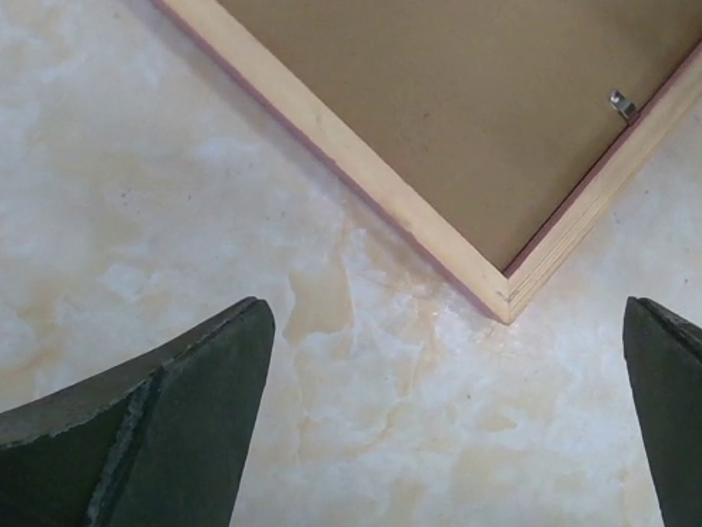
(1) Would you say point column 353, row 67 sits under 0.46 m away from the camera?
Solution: yes
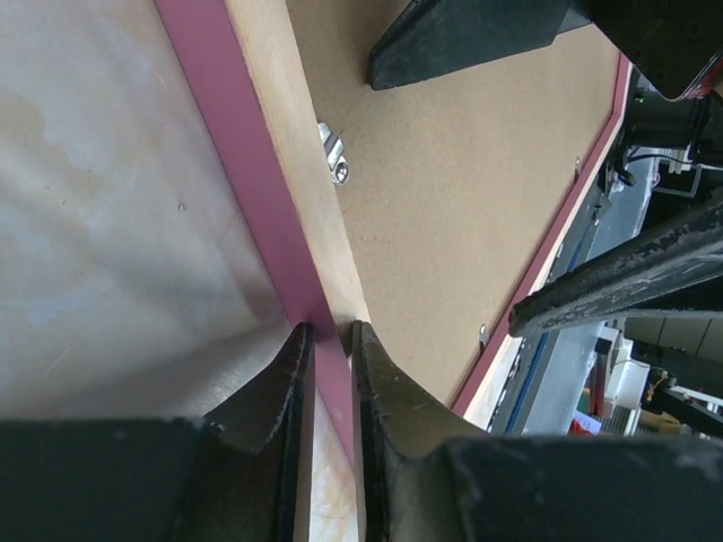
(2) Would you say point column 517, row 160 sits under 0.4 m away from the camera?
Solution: yes
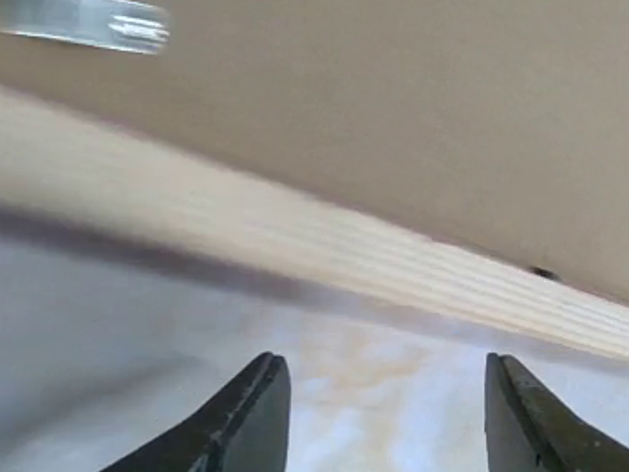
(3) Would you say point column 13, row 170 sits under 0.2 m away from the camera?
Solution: yes
